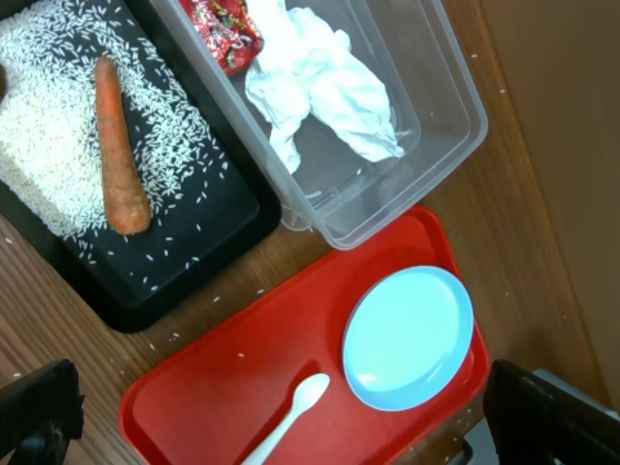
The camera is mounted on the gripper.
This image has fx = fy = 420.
Input: When you look at this photo, can you tell me which of the two, the point at x=40, y=234 or the point at x=268, y=246, is positioned farther away from the camera that took it? Answer in a sentence.
Output: Checking the point at x=40, y=234 against the point at x=268, y=246, the farther from the camera turns out to be the point at x=268, y=246.
Input: I need to know which of the point at x=25, y=416 and the point at x=304, y=270 is farther from the camera. Answer in a sentence.
Output: Between the point at x=25, y=416 and the point at x=304, y=270, the object deeper in the scene is the point at x=304, y=270.
Input: Find the distance between the point at x=609, y=30 and the camera. Answer in a sentence.
Output: Seen from the camera, the point at x=609, y=30 lies at a depth of 39.1 cm.
Input: What distance is the point at x=611, y=101 from the camera at? Answer in a sentence.
Output: The camera sees the point at x=611, y=101 at a depth of 42.7 cm.
Input: I want to know how far the point at x=140, y=320 is from the camera. Answer in a sentence.
Output: The point at x=140, y=320 lies at roughly 38.7 cm from the camera.
Input: In three-dimensional space, how far apart are the point at x=25, y=416 and the point at x=304, y=270? Answer in a sentence.
Output: The direct distance between the point at x=25, y=416 and the point at x=304, y=270 works out to 38.2 cm.
